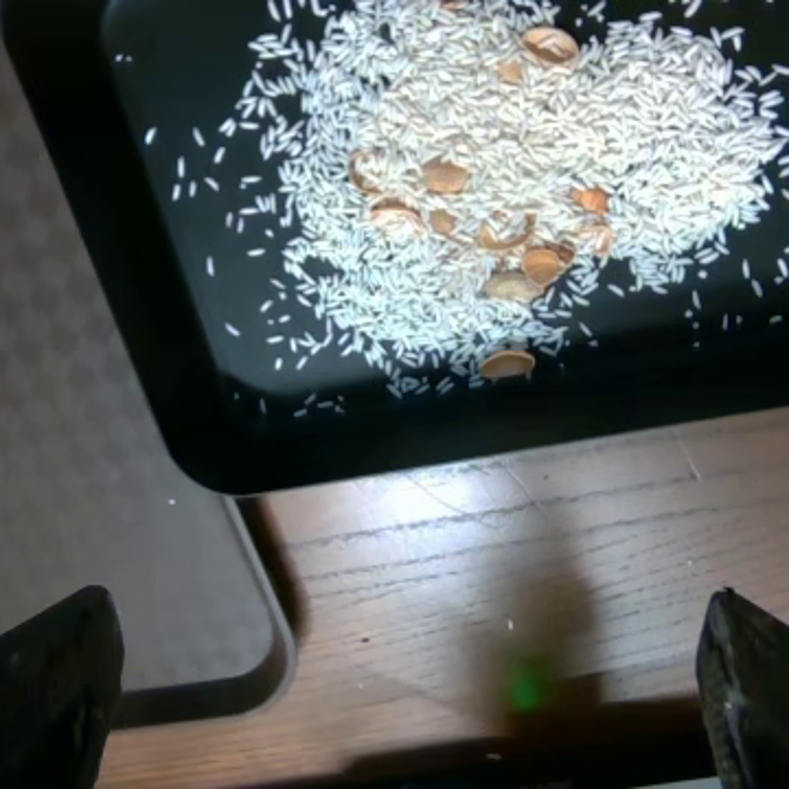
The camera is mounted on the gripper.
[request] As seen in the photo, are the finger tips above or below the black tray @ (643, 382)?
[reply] In the photo, the finger tips are below the black tray @ (643, 382).
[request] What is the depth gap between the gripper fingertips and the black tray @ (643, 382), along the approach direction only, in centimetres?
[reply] Along the gripper's pointing direction, the black tray @ (643, 382) lies ahead of the fingertips by 16.6 cm.
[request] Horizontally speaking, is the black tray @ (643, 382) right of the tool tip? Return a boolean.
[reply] True
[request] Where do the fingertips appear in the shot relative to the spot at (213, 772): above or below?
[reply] In the shot, the fingertips are above the spot at (213, 772).
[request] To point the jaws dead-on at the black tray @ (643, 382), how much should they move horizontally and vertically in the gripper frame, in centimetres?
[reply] Aligning the claw with the black tray @ (643, 382) in the end effector's frame takes 8.7 cm to the right and 3.4 cm down.
